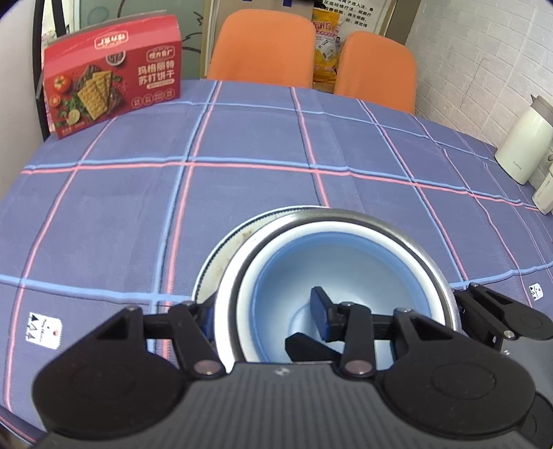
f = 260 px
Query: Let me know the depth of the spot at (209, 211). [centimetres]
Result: 23.5 centimetres
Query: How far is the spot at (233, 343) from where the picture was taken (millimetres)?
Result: 99 millimetres
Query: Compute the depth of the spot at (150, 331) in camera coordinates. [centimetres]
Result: 8.2 centimetres
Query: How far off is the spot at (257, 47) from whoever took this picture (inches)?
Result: 28.5 inches
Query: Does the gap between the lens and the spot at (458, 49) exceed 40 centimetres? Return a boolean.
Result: true
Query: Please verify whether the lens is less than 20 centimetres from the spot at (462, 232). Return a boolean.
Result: false
